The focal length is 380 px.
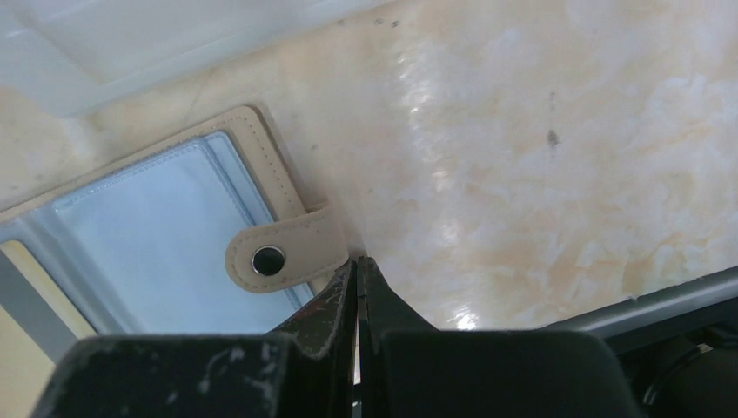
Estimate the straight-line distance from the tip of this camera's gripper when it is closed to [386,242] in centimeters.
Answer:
1.4

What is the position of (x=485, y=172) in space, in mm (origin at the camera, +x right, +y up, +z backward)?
(46, 15, -149)

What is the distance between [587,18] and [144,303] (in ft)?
0.647

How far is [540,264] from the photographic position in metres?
0.164

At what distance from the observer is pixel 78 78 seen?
8.8 centimetres

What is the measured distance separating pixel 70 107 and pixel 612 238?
20.0 centimetres

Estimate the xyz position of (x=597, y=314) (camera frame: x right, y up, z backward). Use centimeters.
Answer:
(10.7, -4.9, -17.5)

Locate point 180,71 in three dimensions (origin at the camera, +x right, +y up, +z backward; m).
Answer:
(-0.049, 0.036, -0.097)

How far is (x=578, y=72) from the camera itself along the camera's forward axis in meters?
0.142

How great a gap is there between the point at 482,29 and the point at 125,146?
13.1 cm

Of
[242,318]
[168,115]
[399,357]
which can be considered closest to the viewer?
[399,357]

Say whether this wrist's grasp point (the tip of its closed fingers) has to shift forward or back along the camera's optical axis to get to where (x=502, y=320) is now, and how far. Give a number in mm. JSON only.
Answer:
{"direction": "forward", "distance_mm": 21}

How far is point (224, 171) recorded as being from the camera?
0.133 meters

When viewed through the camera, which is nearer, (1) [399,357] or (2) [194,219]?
(1) [399,357]

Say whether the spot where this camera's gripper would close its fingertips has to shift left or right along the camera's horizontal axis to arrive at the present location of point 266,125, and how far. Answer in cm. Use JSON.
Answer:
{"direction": "left", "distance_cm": 3.2}

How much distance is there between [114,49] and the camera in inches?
3.43

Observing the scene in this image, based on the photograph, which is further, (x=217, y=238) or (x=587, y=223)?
(x=587, y=223)

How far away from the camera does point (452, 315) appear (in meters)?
0.166

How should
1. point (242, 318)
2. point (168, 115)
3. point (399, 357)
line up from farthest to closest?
point (242, 318)
point (168, 115)
point (399, 357)

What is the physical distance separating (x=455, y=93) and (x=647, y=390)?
159mm

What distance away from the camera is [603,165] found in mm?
155

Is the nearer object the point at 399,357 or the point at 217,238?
the point at 399,357

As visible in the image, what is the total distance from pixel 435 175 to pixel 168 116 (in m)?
0.098

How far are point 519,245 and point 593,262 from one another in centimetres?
3.8

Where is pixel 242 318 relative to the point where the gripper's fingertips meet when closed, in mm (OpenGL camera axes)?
(-47, -22, -2)

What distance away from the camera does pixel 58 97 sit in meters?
0.090

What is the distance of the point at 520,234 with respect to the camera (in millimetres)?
159
